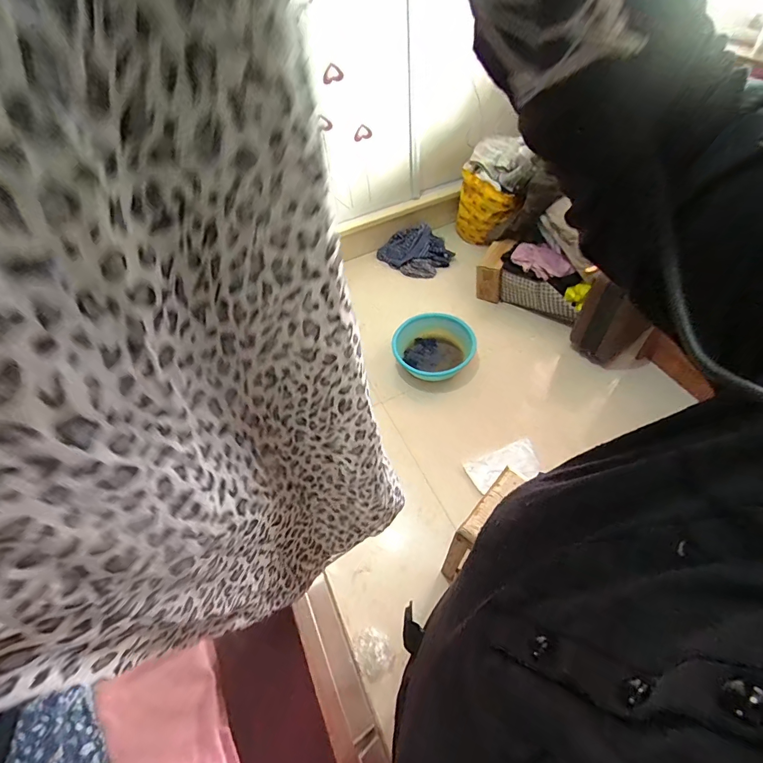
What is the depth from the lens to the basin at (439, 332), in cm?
172.2
